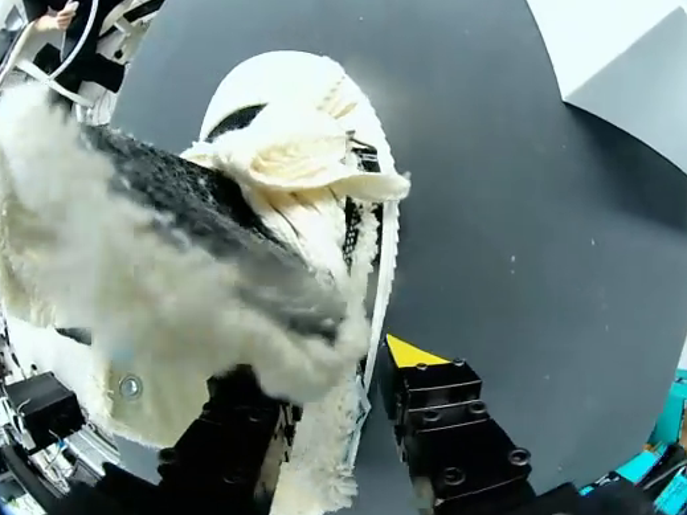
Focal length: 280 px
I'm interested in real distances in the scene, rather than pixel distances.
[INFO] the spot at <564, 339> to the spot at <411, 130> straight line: 17.4 cm.
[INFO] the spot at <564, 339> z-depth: 14.2 cm.
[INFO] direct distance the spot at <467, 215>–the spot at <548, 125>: 9.8 cm.
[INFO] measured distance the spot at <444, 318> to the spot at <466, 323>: 1.5 cm.
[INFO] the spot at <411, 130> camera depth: 14.5 cm.
